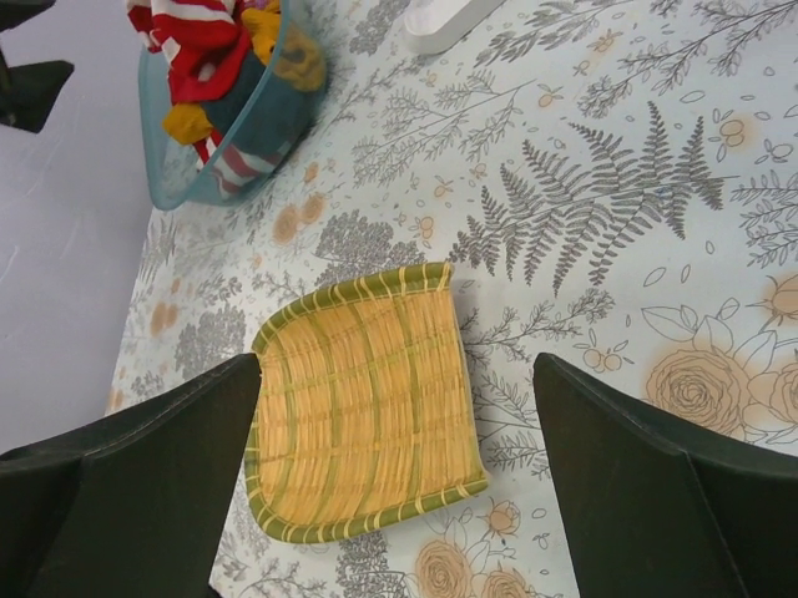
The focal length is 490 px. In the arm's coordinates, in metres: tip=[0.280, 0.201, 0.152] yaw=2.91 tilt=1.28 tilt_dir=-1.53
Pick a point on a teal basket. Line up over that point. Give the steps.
Teal basket: pixel (278, 112)
Going straight down, the gripper lands at: (582, 403)
Offset right in the image: about -0.219 m
Offset up in the image: about 0.263 m
Image right, in the arm's axes = (cos(yaw), sin(yaw)) = (cos(2.91), sin(2.91)) = (-0.973, 0.230)
Image up, in the arm's axes = (-sin(yaw), cos(yaw)) = (-0.230, -0.973)
Move = offset right * image right + offset up * image up = -0.219 * (-0.973, 0.230) + 0.263 * (-0.230, -0.973) = (0.153, -0.306) m
New position = tip + move = (0.280, 0.201) + (0.153, -0.306) = (0.433, -0.105) m
Length of the move = sqrt(0.153^2 + (-0.306)^2) = 0.342 m
Lined up to begin with (within 0.02 m)? 0.342 >= 0.02, so no
